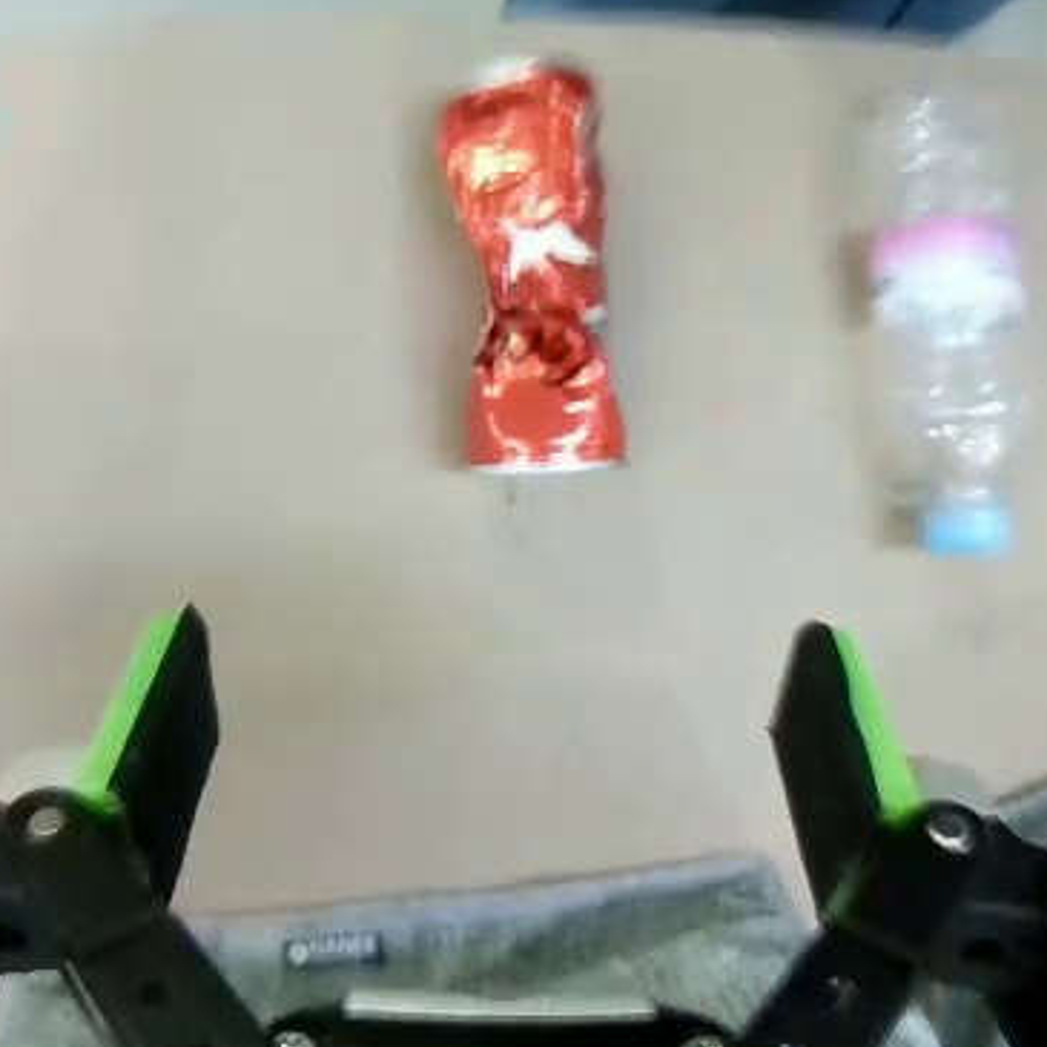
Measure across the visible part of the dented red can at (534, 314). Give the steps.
Actual size ≈ 12.6 cm
Edge pixels: (510, 62), (549, 468)
Size in the image = sqrt((549 - 510)^2 + (468 - 62)^2) = 408 px
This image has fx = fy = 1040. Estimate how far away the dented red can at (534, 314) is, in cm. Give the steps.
Distance from the camera = focal length * actual size / size in the image = 1040 * 12.6 / 408 = 32.1 cm
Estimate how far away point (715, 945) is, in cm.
30.1
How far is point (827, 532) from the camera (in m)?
0.352
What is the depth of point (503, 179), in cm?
30.7
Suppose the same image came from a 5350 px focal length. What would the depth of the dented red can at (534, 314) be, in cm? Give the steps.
Distance from the camera = focal length * actual size / size in the image = 5350 * 12.6 / 408 = 165.2 cm
